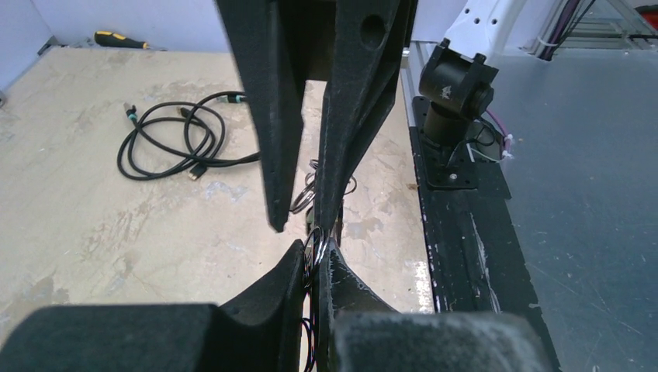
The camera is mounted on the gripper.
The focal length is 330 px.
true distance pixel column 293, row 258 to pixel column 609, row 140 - 614 millimeters
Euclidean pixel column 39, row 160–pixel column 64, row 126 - 73 millimeters
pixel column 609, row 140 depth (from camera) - 522 millimeters
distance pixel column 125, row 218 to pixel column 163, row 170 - 84 millimeters
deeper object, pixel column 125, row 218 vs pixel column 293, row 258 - pixel column 125, row 218
